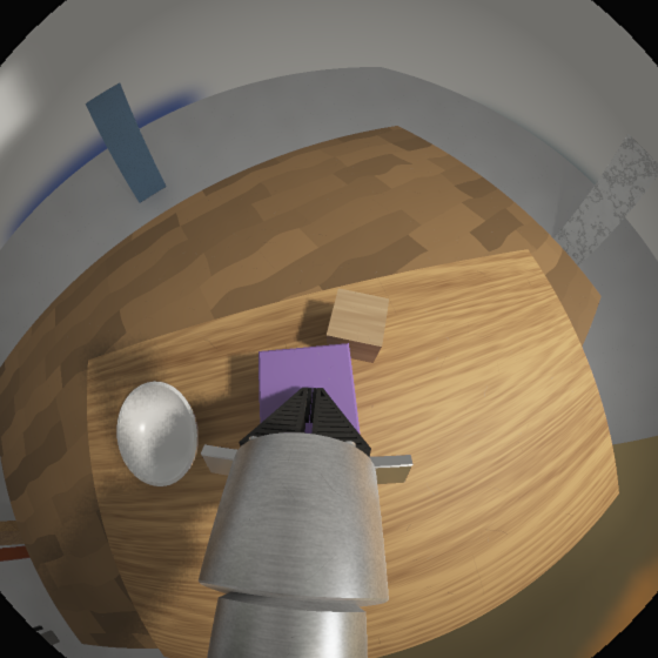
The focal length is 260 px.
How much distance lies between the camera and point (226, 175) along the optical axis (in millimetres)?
1431

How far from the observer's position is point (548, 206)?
4.617 feet

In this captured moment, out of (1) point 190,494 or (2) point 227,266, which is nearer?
(1) point 190,494

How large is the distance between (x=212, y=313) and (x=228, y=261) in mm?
66

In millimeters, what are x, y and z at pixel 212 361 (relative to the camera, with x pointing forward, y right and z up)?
(222, -107, -30)

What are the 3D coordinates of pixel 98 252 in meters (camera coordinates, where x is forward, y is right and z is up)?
(1.212, -1.540, 0.513)

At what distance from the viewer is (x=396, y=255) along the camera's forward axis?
0.897 feet

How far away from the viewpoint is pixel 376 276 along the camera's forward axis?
0.261 meters

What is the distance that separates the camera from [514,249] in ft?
0.935

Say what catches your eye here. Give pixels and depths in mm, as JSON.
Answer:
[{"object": "bowl", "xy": [158, 434], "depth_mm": 189}, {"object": "block", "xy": [310, 373], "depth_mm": 159}, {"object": "cube", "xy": [358, 323], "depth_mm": 192}]

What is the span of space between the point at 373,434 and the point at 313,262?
0.178 metres

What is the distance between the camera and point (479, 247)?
283mm

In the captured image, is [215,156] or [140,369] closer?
[140,369]

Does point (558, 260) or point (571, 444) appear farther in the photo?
point (558, 260)

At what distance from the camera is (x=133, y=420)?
0.181 meters

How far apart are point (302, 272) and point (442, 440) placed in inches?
8.19

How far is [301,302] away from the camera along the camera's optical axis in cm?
24.6

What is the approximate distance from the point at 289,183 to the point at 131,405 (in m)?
0.335
